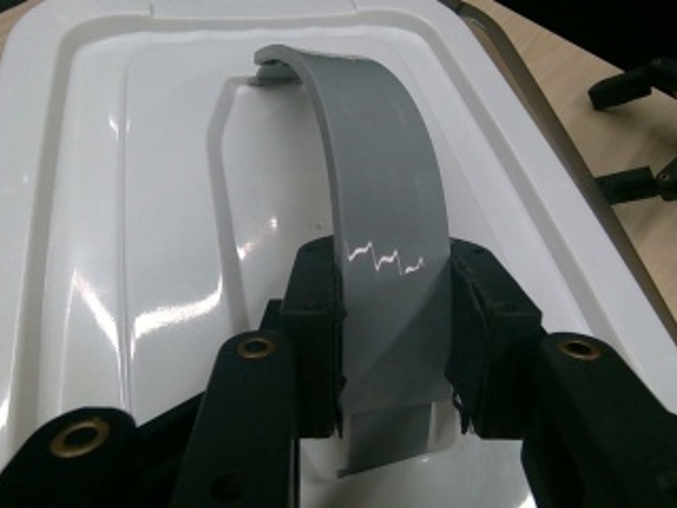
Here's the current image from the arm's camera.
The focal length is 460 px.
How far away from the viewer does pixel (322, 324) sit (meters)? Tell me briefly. Measured from the camera, pixel (322, 324) is 0.076 m away.
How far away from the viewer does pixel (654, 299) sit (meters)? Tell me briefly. Measured from the camera, pixel (654, 299) is 0.293 m away.
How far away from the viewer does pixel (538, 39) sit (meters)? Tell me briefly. Measured from the camera, pixel (538, 39) is 0.407 m away.
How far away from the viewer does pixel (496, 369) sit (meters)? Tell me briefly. Measured from the camera, pixel (496, 369) is 0.075 m away.
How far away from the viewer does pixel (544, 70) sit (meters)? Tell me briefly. Measured from the camera, pixel (544, 70) is 0.388 m away.
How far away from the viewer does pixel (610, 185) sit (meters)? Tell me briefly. Measured from the camera, pixel (610, 185) is 0.300 m away.
